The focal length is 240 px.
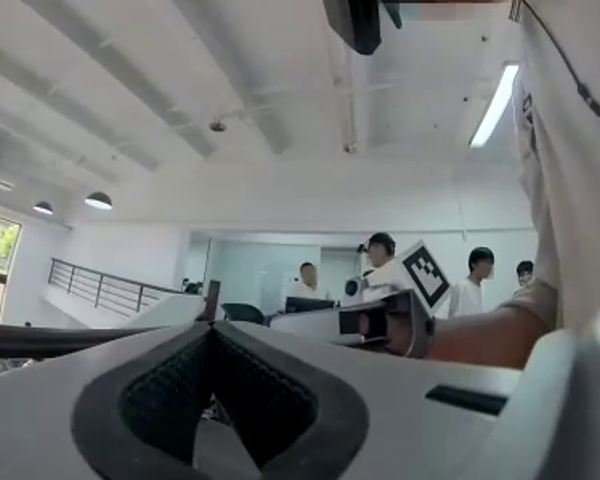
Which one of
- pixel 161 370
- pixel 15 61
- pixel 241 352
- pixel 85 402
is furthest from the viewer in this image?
pixel 15 61

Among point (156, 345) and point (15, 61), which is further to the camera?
point (15, 61)

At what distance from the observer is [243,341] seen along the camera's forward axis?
97 millimetres

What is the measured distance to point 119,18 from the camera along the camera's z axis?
120.5 centimetres

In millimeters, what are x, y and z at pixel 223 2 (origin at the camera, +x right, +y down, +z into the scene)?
(-484, -2035, 1435)

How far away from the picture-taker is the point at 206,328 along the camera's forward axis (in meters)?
0.101

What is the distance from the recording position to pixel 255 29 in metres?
1.740

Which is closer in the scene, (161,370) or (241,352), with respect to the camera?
(161,370)

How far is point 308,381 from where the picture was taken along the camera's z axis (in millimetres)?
74

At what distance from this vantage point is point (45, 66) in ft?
4.075

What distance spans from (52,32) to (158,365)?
3119 millimetres

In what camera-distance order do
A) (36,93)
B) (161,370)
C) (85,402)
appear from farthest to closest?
(36,93) → (161,370) → (85,402)

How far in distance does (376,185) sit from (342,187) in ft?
1.588

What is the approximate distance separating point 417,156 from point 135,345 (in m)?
4.114

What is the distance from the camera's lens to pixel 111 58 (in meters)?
1.521

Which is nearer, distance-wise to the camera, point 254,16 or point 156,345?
point 156,345

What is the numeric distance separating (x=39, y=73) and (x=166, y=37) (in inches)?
68.56

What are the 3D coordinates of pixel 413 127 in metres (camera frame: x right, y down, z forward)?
(1.544, -1.383, 3.040)

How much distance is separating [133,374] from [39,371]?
0.030m

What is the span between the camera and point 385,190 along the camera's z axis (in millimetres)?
3561

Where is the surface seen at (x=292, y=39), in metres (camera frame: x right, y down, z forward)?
(0.065, -1.865, 1.886)

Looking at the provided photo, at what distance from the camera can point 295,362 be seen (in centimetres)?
8.4

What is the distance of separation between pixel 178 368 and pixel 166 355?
11 millimetres
